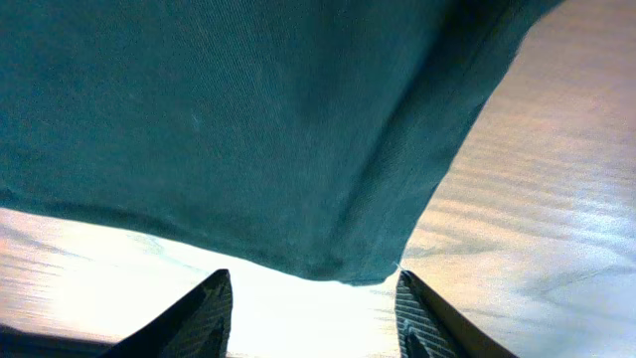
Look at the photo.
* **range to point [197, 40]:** 11.3 cm
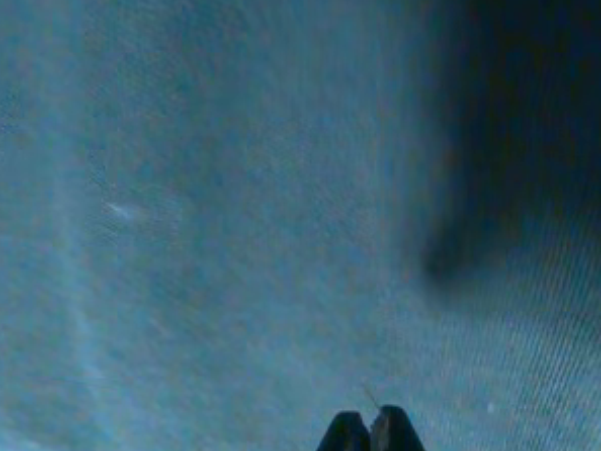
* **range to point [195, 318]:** 12.6 cm
